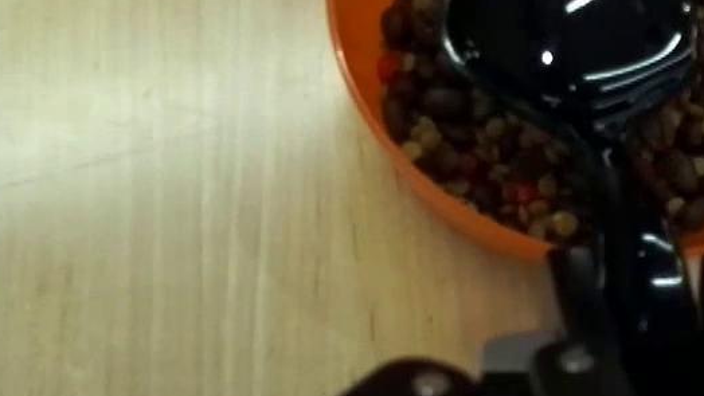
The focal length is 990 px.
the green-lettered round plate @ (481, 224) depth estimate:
Not found.
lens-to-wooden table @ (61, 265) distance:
0.237 meters.
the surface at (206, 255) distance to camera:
0.237 meters.
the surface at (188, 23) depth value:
0.257 meters.
